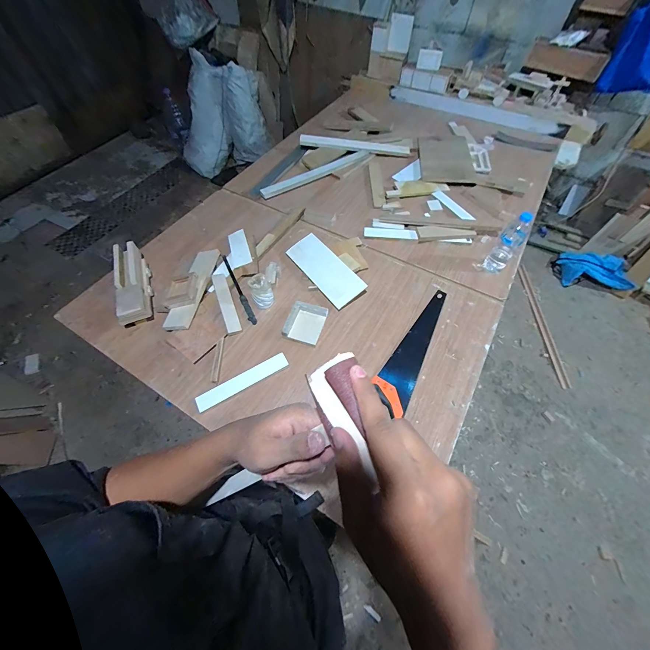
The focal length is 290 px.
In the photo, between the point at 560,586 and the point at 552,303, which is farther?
the point at 552,303

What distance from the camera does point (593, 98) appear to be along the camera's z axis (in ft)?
5.42

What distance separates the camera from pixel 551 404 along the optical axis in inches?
59.07

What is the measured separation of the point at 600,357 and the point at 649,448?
0.49 meters

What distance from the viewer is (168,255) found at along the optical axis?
1.06 m

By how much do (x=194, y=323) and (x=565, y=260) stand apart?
2325 mm

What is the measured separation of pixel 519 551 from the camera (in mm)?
1186

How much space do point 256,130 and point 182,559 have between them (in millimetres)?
2892

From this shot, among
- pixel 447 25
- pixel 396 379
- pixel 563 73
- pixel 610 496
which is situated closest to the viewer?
pixel 396 379

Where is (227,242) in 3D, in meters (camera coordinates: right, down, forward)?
(-0.355, -0.301, 1.057)

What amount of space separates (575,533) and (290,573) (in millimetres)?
1502

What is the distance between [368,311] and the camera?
927mm

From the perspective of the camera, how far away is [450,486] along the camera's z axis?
17.8 centimetres

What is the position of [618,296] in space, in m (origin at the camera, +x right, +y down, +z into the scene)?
(1.885, -0.183, 1.867)

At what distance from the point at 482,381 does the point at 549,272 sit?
1023 mm

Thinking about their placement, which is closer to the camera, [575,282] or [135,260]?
[135,260]

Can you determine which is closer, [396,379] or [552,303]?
[396,379]

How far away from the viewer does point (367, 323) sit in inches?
35.53

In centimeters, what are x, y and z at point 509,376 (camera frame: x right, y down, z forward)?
(99.6, 27.8, 157.3)

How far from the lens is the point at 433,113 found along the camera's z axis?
5.321 feet

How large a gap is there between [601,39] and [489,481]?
7.612ft

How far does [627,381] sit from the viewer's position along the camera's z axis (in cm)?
159.2

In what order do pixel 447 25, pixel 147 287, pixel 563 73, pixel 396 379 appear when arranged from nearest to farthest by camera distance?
pixel 396 379, pixel 147 287, pixel 563 73, pixel 447 25
